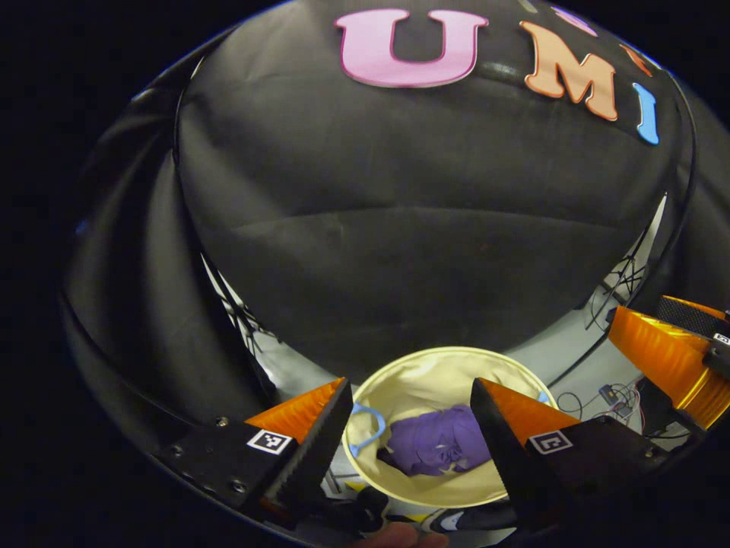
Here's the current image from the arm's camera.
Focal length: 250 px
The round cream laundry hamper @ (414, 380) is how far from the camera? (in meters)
It's 0.422m away.

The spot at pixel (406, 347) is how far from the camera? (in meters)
It's 0.716m away.

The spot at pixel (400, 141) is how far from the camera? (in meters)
It's 0.381m away.

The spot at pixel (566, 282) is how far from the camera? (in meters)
It's 0.556m away.

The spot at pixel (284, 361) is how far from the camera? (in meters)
It's 0.932m away.

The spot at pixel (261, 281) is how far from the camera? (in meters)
It's 0.539m away.

